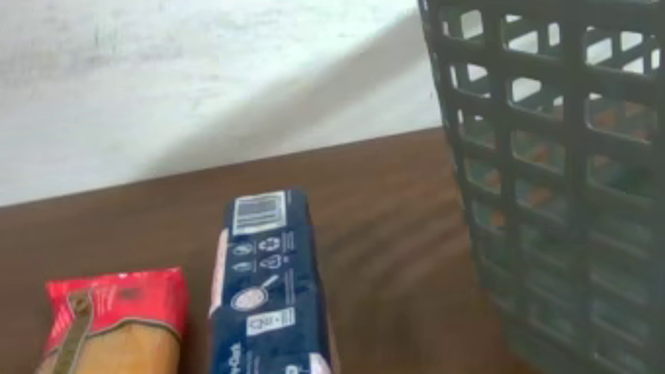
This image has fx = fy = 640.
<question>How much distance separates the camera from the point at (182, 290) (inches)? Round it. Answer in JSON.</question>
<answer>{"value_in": 16}</answer>
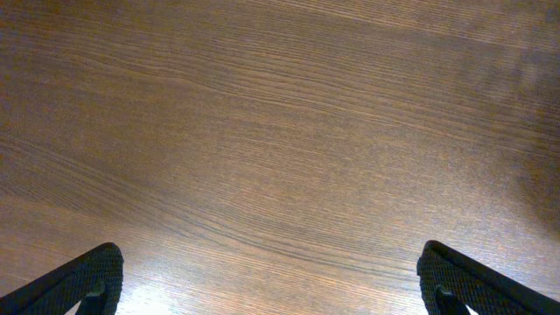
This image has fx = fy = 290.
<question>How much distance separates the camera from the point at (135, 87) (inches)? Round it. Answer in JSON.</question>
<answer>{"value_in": 13}</answer>
